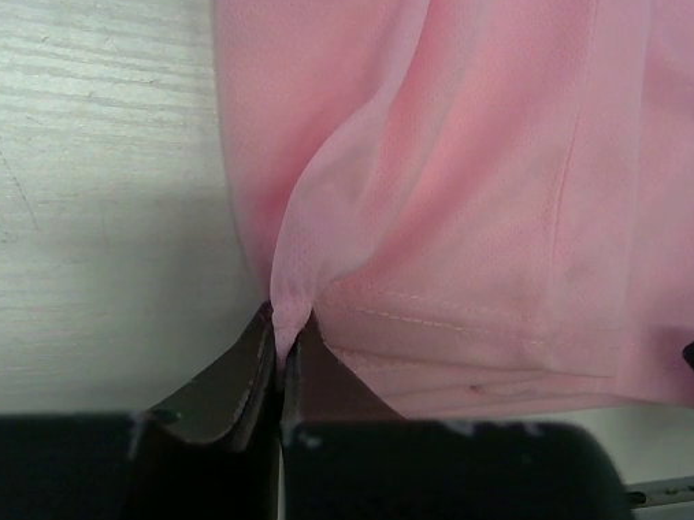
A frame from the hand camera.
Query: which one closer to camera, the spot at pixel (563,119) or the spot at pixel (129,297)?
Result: The spot at pixel (129,297)
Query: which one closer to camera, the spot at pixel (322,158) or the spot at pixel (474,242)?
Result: The spot at pixel (322,158)
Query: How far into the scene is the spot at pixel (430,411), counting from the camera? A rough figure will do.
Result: 0.18 m
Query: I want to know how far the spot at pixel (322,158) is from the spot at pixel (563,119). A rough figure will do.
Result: 0.08 m
